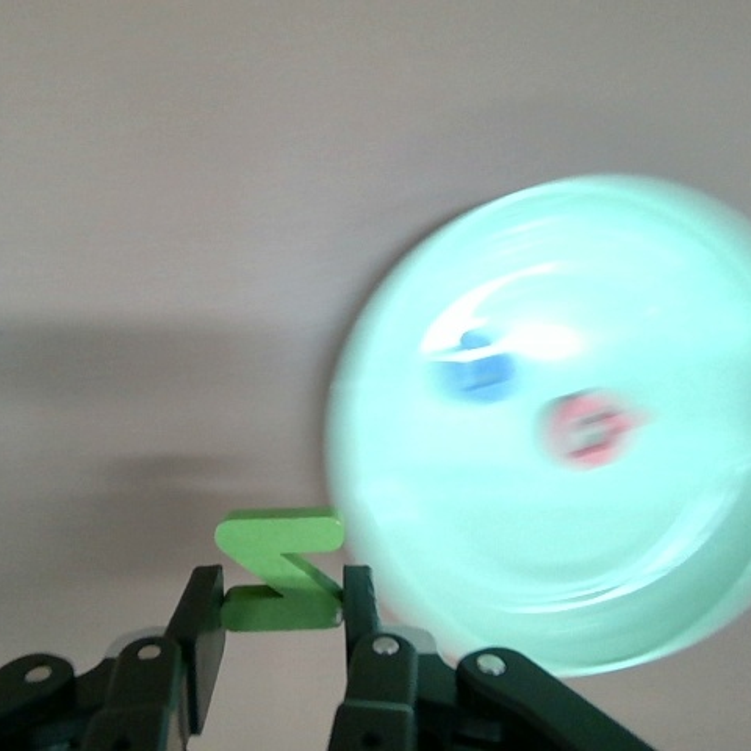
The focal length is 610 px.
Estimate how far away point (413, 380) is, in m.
0.247
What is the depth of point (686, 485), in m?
0.260
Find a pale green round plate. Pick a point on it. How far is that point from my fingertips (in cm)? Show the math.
Where the fingertips would meet: pixel (281, 598), depth ≈ 16.4 cm
Pale green round plate: pixel (573, 418), depth ≈ 25.4 cm
Ahead = object depth − fingertip depth = 25.4 − 16.4 = 9.0 cm
Right of the fingertips ≈ 11.7 cm
Down from the fingertips ≈ -4.3 cm
Distance = √(ahead² + right² + down²) = √(9.0² + 11.7² + (-4.3)²) = 15.4 cm
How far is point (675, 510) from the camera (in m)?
0.261
